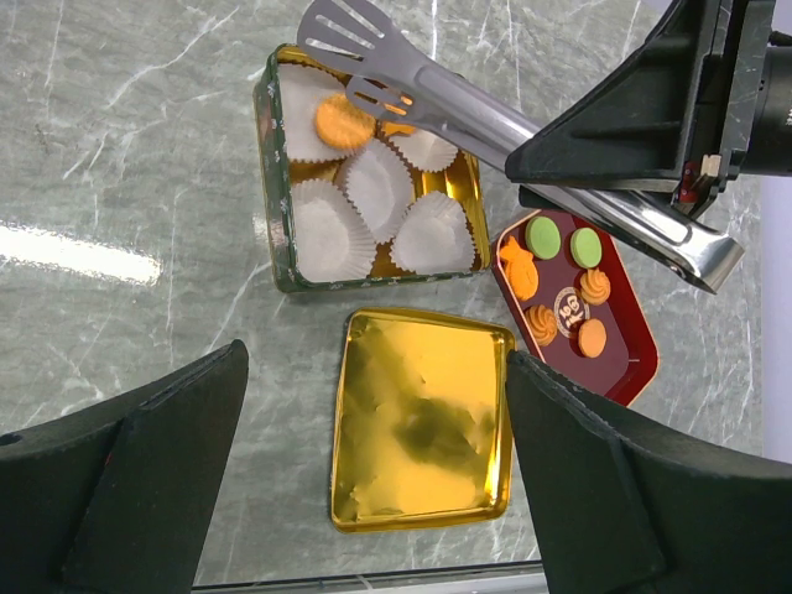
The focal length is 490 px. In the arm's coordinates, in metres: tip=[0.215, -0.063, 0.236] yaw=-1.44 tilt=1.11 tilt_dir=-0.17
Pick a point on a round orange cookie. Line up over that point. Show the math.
Round orange cookie: pixel (344, 126)
Going straight down, the gripper lands at: (224, 362)
Gap right in the picture ~ 0.073 m
Gap up in the picture ~ 0.185 m
Picture right, in the arm's axes = (cos(yaw), sin(yaw)) = (cos(-1.44), sin(-1.44)) = (0.130, -0.991)
Picture up, in the arm's axes = (-sin(yaw), cos(yaw)) = (0.991, 0.130)
Move = gap right * picture right + gap up * picture up = 0.073 * (0.130, -0.991) + 0.185 * (0.991, 0.130) = (0.193, -0.048) m
New position = tip + move = (0.215, -0.063) + (0.193, -0.048) = (0.408, -0.111) m
Distance to move = sqrt(0.193**2 + (-0.048)**2) = 0.199 m
Lined up already (within 0.02 m)? 0.199 >= 0.02, so no
